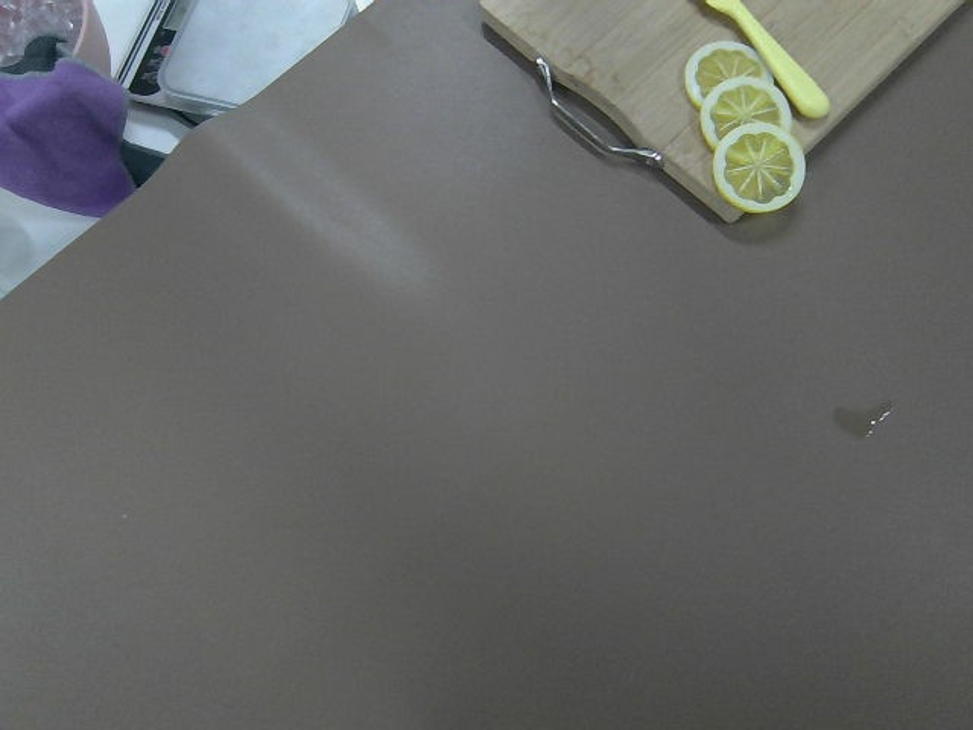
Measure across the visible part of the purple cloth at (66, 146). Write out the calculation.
Actual size ~ 12.1 cm
Endpoints: (66, 60), (66, 210)
Apparent size = 210 - 60 = 150 px
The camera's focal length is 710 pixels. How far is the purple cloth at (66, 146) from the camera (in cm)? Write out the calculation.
Depth = focal length * actual size / apparent size = 710 * 12.1 / 150 = 57.3 cm
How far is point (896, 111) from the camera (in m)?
0.474
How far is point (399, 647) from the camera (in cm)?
41.1
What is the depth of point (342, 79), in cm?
51.4
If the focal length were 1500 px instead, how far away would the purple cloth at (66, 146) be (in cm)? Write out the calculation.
Depth = focal length * actual size / apparent size = 1500 * 12.1 / 150 = 121.0 cm
